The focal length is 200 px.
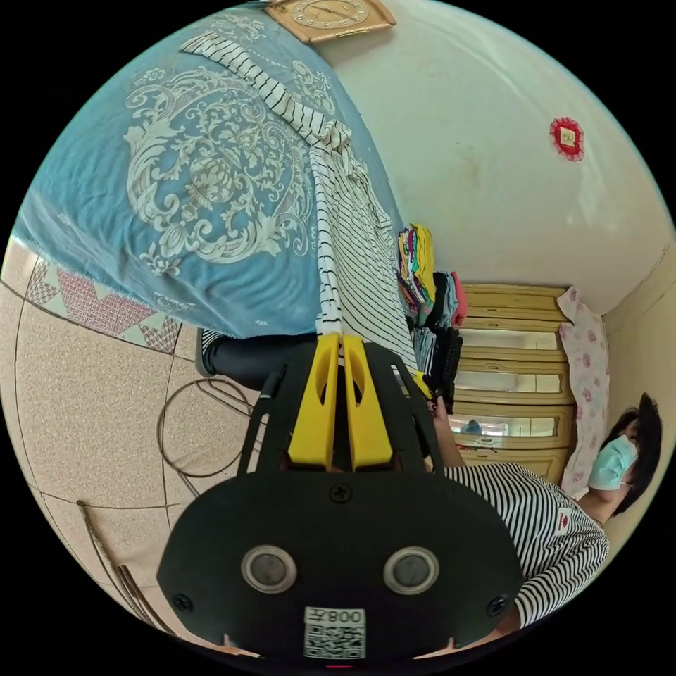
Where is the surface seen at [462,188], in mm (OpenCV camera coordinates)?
(1094, -1413, 1240)

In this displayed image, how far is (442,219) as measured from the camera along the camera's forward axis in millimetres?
1671

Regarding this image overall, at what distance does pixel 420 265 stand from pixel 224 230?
1.488 meters

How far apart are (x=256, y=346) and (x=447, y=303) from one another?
2061 mm

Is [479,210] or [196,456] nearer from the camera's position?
[196,456]

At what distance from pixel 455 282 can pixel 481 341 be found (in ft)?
3.260

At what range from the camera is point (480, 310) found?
7.944 ft

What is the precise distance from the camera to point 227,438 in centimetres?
122.2

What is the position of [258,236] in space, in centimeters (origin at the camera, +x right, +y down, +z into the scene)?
(-18.2, -23.9, 37.5)

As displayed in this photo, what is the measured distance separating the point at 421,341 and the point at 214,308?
205.2 centimetres

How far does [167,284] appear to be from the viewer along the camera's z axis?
1.053 feet

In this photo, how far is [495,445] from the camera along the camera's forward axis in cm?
195.2

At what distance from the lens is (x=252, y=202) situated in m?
0.349

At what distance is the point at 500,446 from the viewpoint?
191.3 cm

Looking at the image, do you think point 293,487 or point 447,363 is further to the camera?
point 447,363

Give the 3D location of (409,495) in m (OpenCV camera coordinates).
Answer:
(0.020, 0.044, 0.046)

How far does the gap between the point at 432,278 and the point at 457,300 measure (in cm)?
53.0

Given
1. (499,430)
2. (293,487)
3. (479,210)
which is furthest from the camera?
(499,430)

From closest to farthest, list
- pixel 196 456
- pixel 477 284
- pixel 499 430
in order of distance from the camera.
1. pixel 196 456
2. pixel 499 430
3. pixel 477 284

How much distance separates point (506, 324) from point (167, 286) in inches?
129.90

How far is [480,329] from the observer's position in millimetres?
2373

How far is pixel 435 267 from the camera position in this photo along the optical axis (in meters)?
2.481
